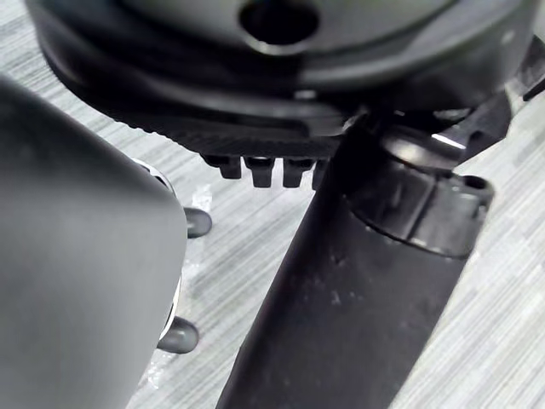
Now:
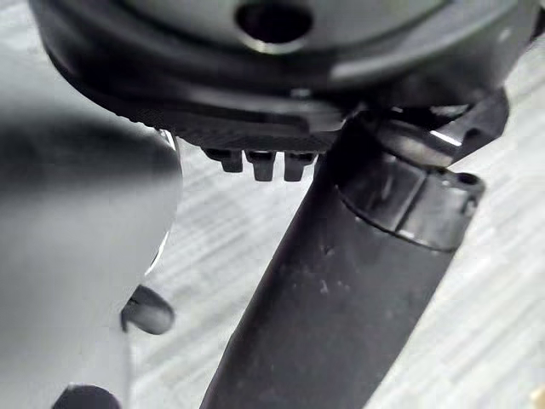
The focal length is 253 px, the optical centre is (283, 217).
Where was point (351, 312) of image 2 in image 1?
moved
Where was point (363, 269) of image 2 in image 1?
moved
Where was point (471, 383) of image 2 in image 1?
out of view
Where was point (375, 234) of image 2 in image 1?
moved
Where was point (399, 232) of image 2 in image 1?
moved
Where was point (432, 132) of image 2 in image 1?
moved
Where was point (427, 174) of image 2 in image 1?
moved
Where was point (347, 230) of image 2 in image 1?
moved
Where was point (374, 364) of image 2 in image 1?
moved
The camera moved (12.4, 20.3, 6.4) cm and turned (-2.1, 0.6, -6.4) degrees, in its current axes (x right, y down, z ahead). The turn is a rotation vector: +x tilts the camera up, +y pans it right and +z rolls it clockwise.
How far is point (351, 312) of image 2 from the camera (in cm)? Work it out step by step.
Same point in image 1: it moved, so can't triangulate
Depth by eye ≈ 6.9 cm
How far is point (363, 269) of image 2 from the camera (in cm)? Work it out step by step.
Same point in image 1: it moved, so can't triangulate
Depth by eye ≈ 6.6 cm
